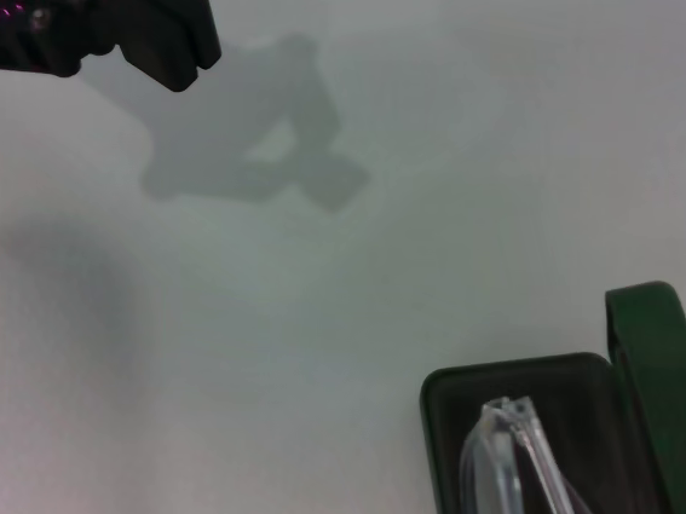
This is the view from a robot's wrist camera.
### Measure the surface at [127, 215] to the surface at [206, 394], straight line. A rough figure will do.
0.08 m

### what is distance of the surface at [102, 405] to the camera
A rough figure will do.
0.26 m

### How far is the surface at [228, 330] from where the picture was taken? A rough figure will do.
0.27 m

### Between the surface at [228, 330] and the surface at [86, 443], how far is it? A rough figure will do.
0.06 m

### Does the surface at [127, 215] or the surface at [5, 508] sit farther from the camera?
the surface at [127, 215]

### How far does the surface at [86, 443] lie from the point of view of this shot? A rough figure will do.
0.26 m

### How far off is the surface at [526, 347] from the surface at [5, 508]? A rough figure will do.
0.19 m

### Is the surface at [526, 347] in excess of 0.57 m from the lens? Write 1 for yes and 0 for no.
0

